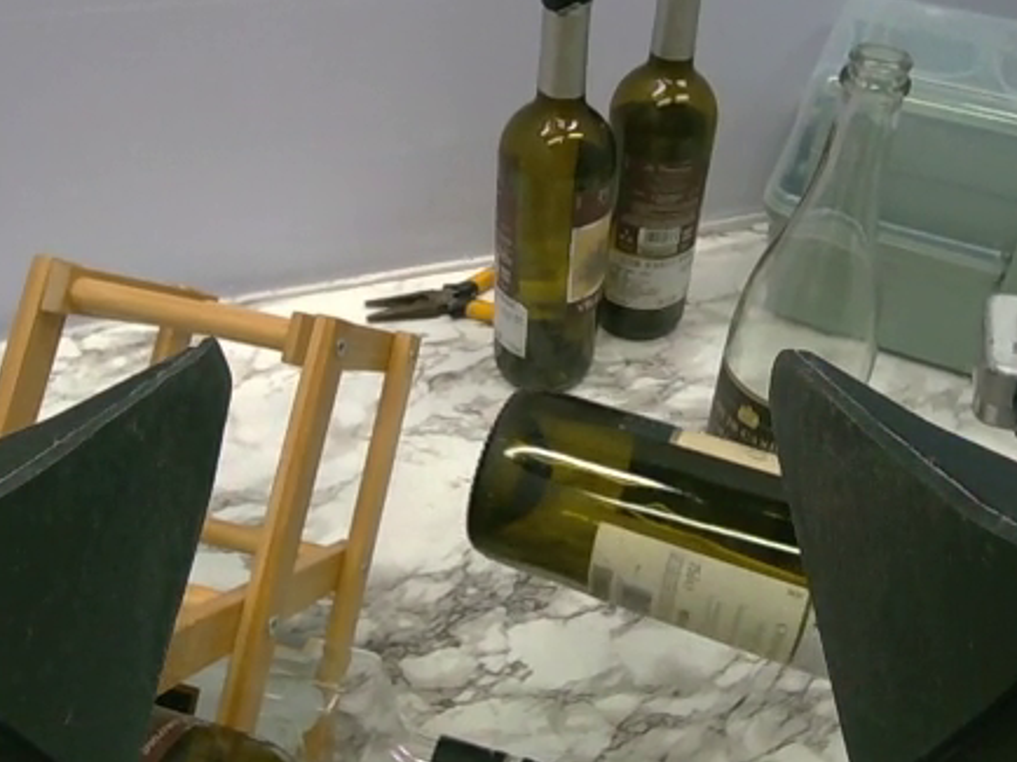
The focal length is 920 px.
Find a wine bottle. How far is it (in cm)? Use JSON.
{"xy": [659, 519], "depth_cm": 34.2}
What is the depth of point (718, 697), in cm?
48.3
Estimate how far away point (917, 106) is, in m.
0.605
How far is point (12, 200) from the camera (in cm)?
63.5
